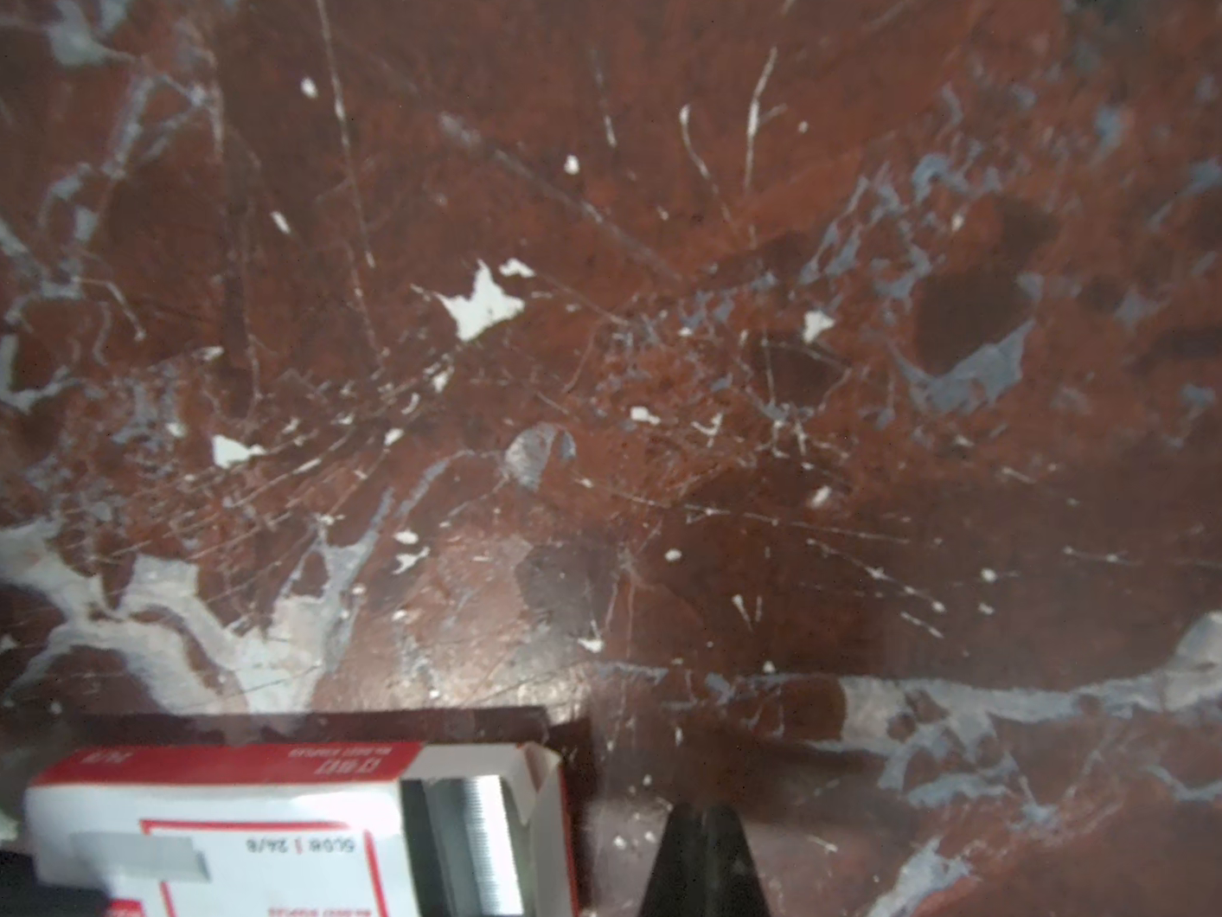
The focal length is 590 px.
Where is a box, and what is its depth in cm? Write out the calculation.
Position in the image: (272, 863)
Opposite edges: (37, 874), (573, 870)
Span in pixels = sqrt((573 - 37)^2 + (874 - 870)^2) = 536 px
Real span ≈ 9.8 cm
Distance from the camera = focal length * real span / span in pixels = 590 * 9.8 / 536 = 10.8 cm
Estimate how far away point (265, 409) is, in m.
0.10
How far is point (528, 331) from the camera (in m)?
0.09
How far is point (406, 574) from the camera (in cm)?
10.1
